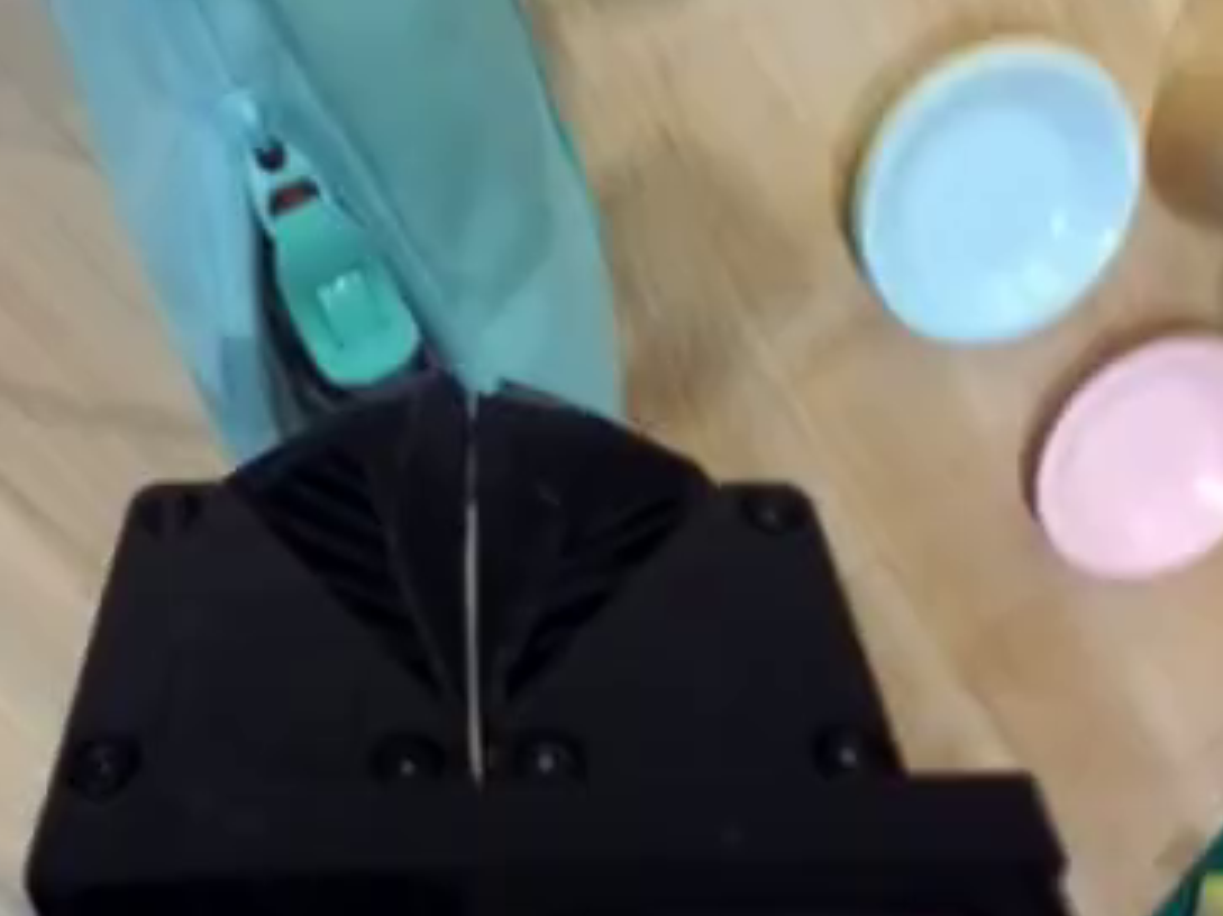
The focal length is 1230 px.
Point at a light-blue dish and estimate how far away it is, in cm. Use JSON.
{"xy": [1002, 170], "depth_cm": 32.4}
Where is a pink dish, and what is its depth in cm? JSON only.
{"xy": [1167, 436], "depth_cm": 36.7}
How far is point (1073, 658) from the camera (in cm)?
40.1
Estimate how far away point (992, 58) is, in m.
0.306
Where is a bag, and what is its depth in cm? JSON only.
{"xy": [328, 136], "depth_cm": 20.7}
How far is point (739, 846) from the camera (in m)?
0.107
